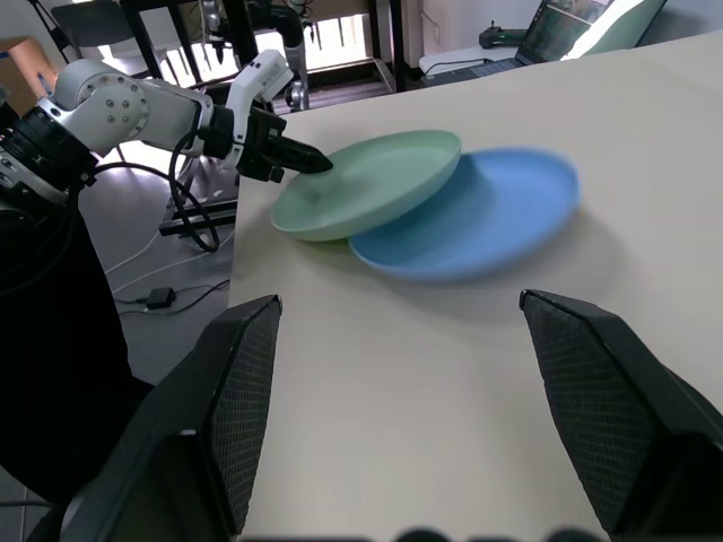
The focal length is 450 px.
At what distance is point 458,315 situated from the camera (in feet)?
1.02

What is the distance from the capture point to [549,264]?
1.070ft

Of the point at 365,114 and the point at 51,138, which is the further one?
the point at 365,114

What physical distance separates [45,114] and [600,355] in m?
0.41

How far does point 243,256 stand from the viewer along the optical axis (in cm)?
41.6

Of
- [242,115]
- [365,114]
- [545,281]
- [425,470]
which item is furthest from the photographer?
[365,114]

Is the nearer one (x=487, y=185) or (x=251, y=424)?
(x=251, y=424)

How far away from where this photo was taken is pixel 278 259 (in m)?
0.40

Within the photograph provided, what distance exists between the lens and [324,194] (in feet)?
1.48

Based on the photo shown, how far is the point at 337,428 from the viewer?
0.877 ft

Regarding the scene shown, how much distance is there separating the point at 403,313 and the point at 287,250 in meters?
0.14

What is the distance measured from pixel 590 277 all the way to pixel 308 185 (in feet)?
0.90

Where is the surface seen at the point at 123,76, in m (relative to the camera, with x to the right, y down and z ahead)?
(-0.183, -0.155, 0.351)

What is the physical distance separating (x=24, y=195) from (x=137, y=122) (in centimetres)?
10.3

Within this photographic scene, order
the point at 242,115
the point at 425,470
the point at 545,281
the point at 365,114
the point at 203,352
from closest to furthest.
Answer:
the point at 203,352, the point at 425,470, the point at 545,281, the point at 242,115, the point at 365,114

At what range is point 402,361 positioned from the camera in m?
0.29

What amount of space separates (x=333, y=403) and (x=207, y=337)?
0.22 m

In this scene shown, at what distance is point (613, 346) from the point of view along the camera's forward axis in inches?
2.79

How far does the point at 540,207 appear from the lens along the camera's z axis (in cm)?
35.9

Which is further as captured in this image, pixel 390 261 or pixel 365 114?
pixel 365 114

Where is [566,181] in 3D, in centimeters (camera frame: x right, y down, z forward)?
(16.9, -7.2, 35.5)

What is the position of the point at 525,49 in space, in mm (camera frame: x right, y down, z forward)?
(395, -515, 1025)

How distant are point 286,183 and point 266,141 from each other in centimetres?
8.7
